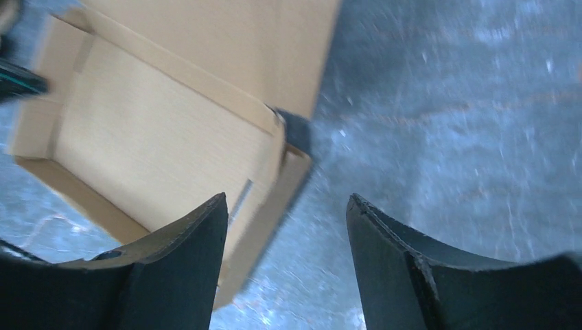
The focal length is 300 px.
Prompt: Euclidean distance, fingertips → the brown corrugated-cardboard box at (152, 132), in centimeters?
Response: about 16.7 centimeters

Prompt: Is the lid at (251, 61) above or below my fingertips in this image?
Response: above

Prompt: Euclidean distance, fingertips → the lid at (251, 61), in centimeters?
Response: about 8.9 centimeters

